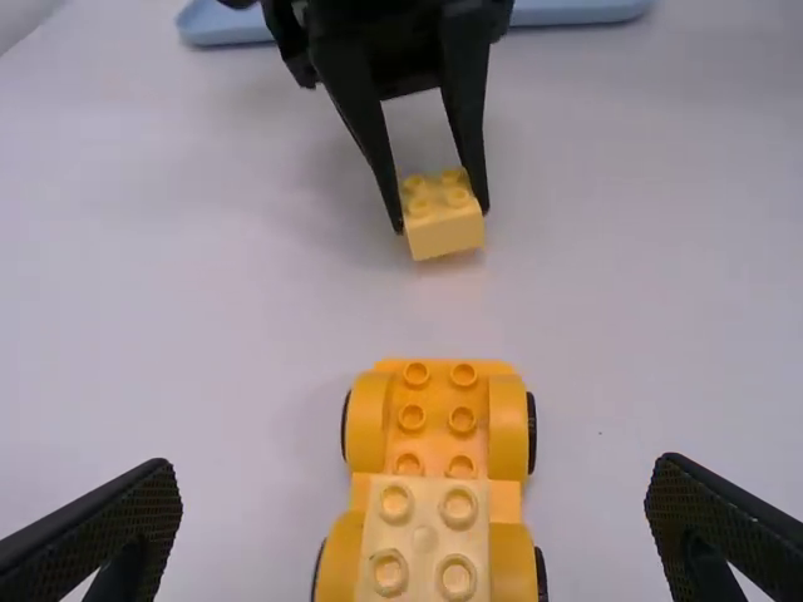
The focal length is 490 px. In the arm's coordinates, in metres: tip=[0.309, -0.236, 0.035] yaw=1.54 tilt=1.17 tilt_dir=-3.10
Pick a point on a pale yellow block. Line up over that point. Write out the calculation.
Pale yellow block: pixel (424, 532)
Where the gripper would land: (435, 533)
Error right in the picture: about -0.003 m
Error up in the picture: about 0.001 m
Picture right, in the arm's axes = (cos(yaw), sin(yaw)) = (cos(1.54), sin(1.54)) = (0.031, 1.000)
Picture up, in the arm's axes = (-sin(yaw), cos(yaw)) = (-1.000, 0.031)
Move = error right * picture right + error up * picture up = -0.003 * (0.031, 1.000) + 0.001 * (-1.000, 0.031) = (-0.001, -0.003) m
New position = tip + move = (0.309, -0.236) + (-0.001, -0.003) = (0.308, -0.239) m
Distance to move = sqrt((-0.001)^2 + (-0.003)^2) = 0.003 m
Lined up before moving (within 0.02 m)? 0.003 < 0.02, so yes
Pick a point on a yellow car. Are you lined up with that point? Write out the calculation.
Yellow car: pixel (439, 435)
Where the gripper would land: (435, 533)
Error right in the picture: about 0.000 m
Error up in the picture: about 0.035 m
Picture right, in the arm's axes = (cos(yaw), sin(yaw)) = (cos(1.54), sin(1.54)) = (0.031, 1.000)
Picture up, in the arm's axes = (-sin(yaw), cos(yaw)) = (-1.000, 0.031)
Move = error right * picture right + error up * picture up = 0.000 * (0.031, 1.000) + 0.035 * (-1.000, 0.031) = (-0.035, 0.001) m
New position = tip + move = (0.309, -0.236) + (-0.035, 0.001) = (0.274, -0.235) m
Distance to move = sqrt((-0.035)^2 + 0.001^2) = 0.035 m
Lined up (within 0.02 m)? 0.035 >= 0.02, so no
